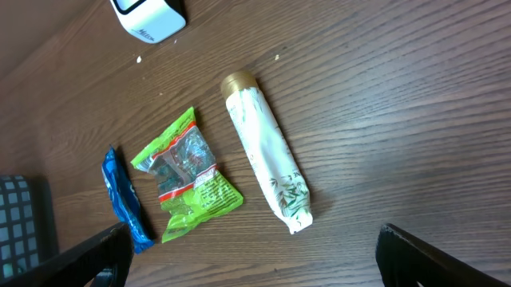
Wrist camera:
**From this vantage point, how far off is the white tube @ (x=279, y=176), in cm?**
30.0 centimeters

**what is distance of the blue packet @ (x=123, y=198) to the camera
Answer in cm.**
45.2 centimeters

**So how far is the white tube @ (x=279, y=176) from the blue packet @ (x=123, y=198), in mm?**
305 millimeters

